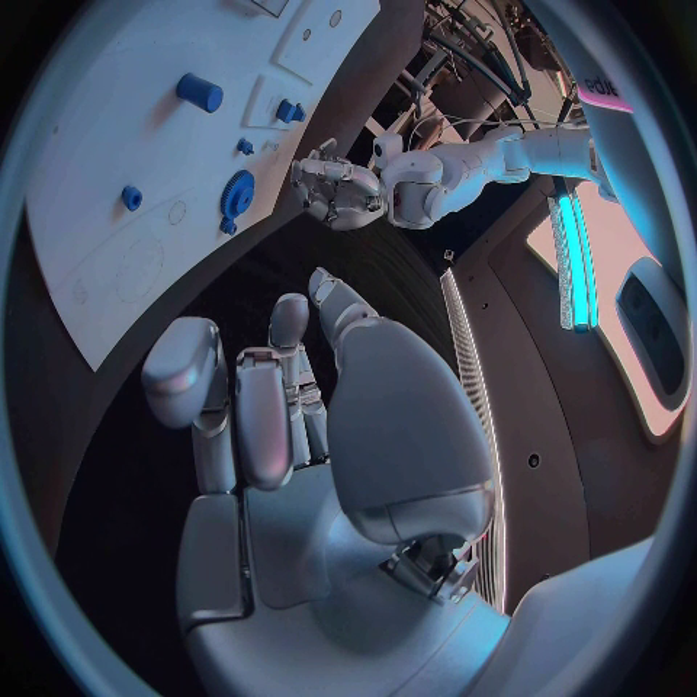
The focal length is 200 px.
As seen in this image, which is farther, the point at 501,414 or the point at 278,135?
the point at 501,414

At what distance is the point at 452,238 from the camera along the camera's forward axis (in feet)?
8.188

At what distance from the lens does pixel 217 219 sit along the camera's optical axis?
0.226 metres

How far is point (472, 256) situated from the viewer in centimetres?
230.9

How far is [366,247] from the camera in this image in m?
1.682

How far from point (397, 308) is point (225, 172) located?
1.494 metres

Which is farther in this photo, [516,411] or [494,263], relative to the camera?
[494,263]

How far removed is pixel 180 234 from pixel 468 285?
2783 mm

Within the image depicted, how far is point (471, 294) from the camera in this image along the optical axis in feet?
6.876

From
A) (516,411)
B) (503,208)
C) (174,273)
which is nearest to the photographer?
(174,273)

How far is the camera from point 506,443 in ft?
3.542

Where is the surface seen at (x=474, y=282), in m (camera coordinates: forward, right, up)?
(2.115, 1.669, 0.676)

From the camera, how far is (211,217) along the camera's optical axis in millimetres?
210

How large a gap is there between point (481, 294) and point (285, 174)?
2372 millimetres

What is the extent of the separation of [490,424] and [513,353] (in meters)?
0.544

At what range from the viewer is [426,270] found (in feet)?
8.371

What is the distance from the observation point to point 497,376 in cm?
137.6

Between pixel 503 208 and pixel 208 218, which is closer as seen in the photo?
pixel 208 218

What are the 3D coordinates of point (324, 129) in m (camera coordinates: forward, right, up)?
(0.326, -0.040, 0.383)

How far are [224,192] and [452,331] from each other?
8.032ft

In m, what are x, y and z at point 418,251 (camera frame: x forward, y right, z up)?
(2.702, 1.150, 1.173)

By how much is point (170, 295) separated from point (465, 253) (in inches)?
129.37

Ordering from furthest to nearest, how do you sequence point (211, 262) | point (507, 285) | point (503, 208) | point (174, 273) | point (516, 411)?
1. point (503, 208)
2. point (507, 285)
3. point (516, 411)
4. point (211, 262)
5. point (174, 273)
